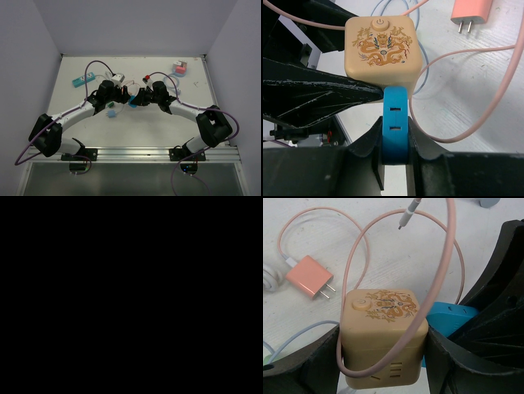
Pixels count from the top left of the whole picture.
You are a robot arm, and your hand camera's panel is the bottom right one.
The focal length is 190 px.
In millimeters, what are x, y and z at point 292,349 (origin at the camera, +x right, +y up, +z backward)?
(-129, -68, -239)

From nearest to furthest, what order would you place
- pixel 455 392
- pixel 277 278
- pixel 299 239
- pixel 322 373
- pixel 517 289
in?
pixel 455 392 < pixel 322 373 < pixel 517 289 < pixel 277 278 < pixel 299 239

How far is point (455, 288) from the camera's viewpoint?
0.329 metres

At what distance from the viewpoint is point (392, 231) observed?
31.4 centimetres

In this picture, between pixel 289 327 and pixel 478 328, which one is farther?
pixel 289 327

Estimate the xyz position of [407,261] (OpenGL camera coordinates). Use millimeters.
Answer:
(23, 57, -311)

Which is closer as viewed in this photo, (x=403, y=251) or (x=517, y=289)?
(x=517, y=289)

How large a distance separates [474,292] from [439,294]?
15.8 centimetres

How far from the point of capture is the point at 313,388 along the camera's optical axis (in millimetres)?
85

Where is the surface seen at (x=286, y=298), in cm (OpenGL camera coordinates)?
(-14.2, -0.3, -24.9)

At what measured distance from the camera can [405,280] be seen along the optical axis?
304 millimetres

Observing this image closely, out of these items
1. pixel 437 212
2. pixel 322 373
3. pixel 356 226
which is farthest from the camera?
pixel 437 212

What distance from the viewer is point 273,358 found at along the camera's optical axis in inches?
9.07

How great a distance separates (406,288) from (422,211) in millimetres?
150

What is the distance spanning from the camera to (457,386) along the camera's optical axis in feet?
0.239

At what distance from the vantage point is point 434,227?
1.119ft

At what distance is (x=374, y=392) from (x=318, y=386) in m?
0.189

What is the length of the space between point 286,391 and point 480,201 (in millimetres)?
453

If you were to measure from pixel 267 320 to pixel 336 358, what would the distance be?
0.564 ft

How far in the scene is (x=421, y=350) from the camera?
0.410ft

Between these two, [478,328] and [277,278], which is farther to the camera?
[277,278]

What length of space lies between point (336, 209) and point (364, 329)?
248mm

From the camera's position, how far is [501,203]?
0.407m
